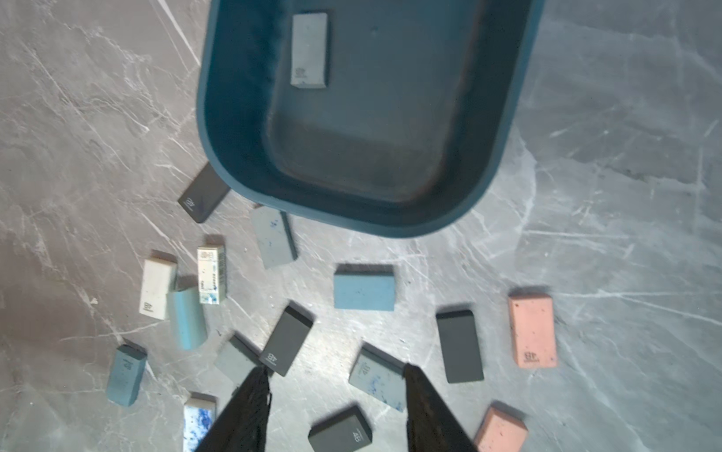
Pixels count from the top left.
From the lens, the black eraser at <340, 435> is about 9 in away.
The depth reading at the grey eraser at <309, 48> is 8 in.
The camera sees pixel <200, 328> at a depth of 9 in.
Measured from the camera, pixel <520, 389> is 9 in away.
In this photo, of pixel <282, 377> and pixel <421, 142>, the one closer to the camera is pixel <421, 142>.
